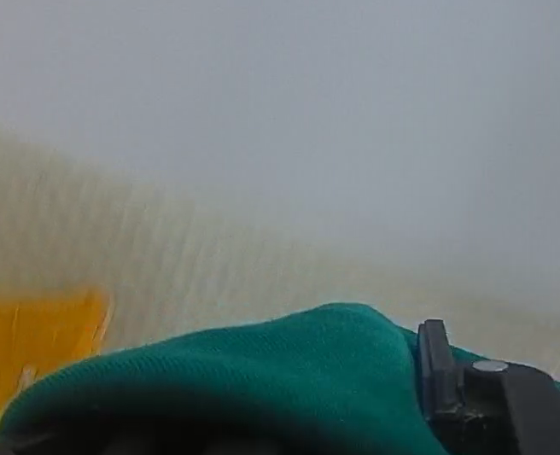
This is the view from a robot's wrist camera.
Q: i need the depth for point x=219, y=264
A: Its depth is about 1.30 m.
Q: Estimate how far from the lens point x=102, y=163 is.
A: That's 1.30 m.
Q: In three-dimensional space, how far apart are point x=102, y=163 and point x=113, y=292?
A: Around 0.26 m.
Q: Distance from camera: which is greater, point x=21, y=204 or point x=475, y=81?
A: Point x=475, y=81, I'd say.
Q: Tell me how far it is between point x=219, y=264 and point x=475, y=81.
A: About 0.71 m apart.
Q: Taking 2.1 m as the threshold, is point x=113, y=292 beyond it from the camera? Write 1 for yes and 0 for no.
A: 0
